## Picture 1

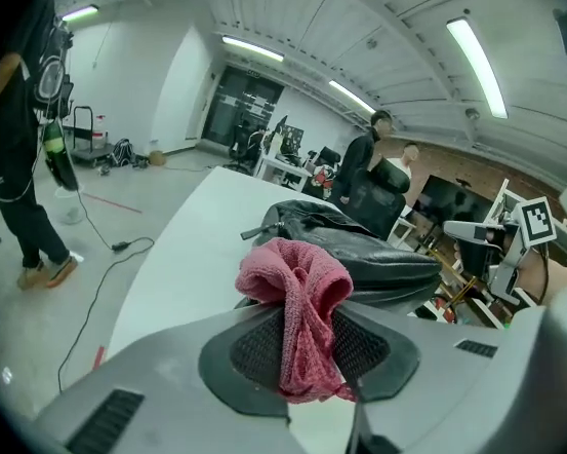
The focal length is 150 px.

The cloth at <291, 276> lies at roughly 4 in from the camera.
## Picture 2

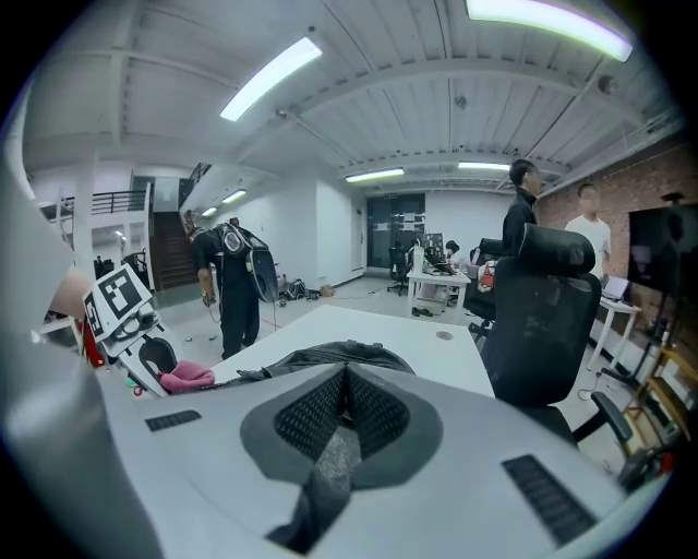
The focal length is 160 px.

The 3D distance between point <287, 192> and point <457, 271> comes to 140 in.
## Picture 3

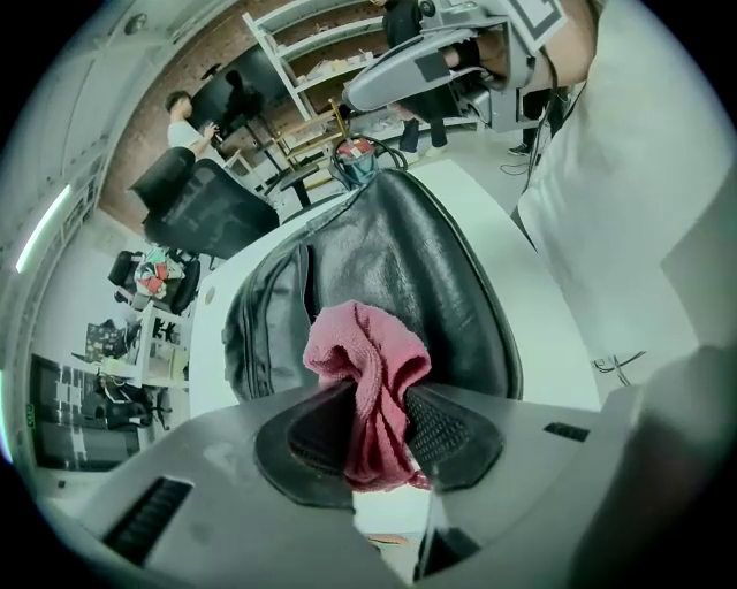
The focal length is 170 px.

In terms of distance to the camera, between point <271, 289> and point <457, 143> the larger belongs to point <457, 143>.
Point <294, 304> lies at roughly 9 in from the camera.
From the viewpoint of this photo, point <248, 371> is 8 in away.
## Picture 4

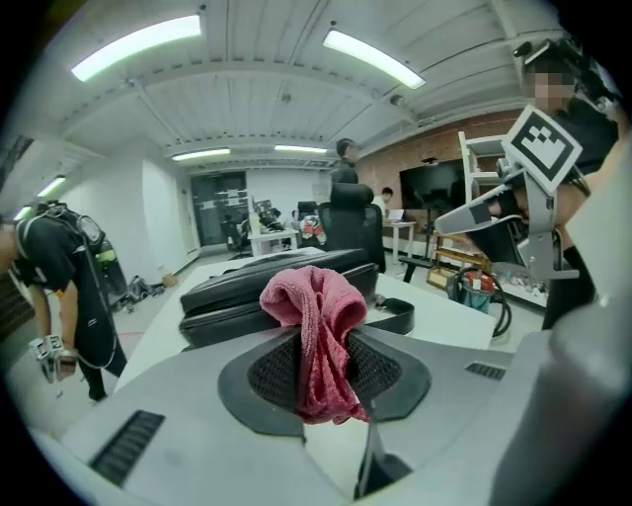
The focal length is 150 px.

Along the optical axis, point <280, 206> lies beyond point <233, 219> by 61 in.
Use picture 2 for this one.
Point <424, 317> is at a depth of 92 in.
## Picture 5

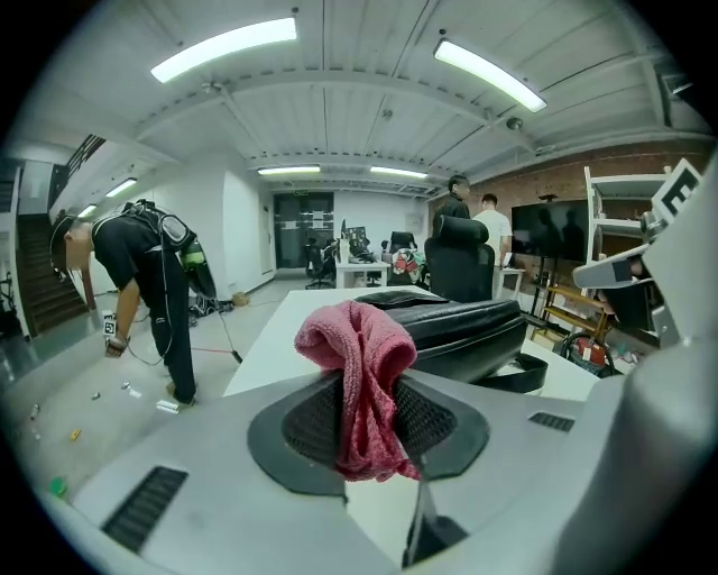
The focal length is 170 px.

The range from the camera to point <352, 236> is 73 in.
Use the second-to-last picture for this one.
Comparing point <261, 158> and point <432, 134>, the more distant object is point <261, 158>.
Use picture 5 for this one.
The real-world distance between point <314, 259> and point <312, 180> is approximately 84 in.
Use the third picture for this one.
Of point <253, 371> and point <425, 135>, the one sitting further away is point <425, 135>.
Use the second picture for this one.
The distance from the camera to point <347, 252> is 166 in.
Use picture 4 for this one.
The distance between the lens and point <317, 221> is 87 in.
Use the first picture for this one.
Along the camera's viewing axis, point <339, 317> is 3 in out.
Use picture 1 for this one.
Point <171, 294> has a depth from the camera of 6 in.
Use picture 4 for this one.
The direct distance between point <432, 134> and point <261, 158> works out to 157 in.
